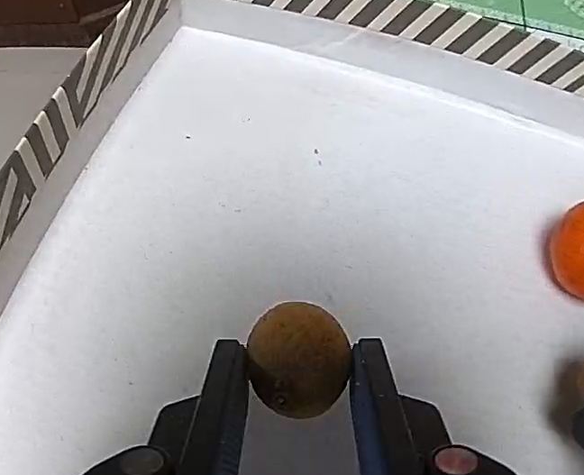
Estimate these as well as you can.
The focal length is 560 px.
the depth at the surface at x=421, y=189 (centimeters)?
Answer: 18.5 centimetres.
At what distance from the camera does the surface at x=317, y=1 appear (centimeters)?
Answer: 19.5 centimetres.
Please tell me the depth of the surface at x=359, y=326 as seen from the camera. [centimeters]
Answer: 15.9 centimetres.
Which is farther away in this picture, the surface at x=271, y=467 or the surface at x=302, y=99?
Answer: The surface at x=302, y=99.
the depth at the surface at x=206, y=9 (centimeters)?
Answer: 20.9 centimetres.
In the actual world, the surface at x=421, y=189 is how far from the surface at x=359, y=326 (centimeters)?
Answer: 5.5 centimetres.
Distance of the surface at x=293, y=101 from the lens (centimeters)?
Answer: 20.1 centimetres.
